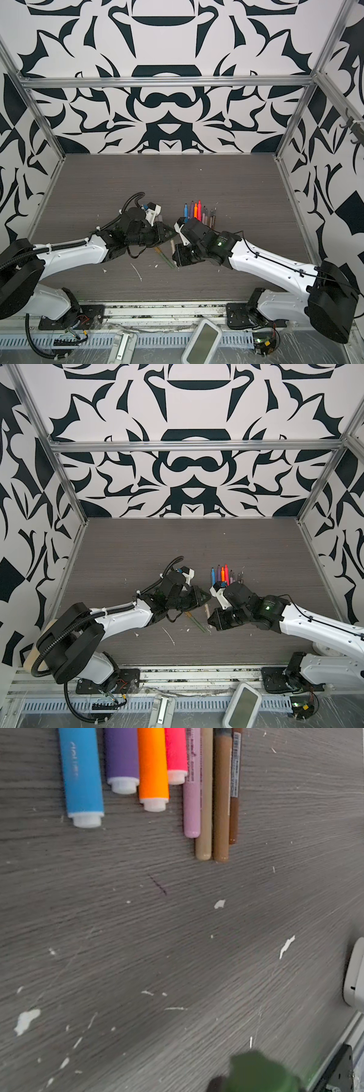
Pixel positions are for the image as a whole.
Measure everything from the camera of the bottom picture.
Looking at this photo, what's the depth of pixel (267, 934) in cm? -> It's roughly 31.5 centimeters from the lens.
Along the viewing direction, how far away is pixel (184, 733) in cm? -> It's about 20.8 centimeters away.
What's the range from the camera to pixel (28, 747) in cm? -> Roughly 16.6 centimeters.
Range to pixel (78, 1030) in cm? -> I'd say 19.0 centimeters.
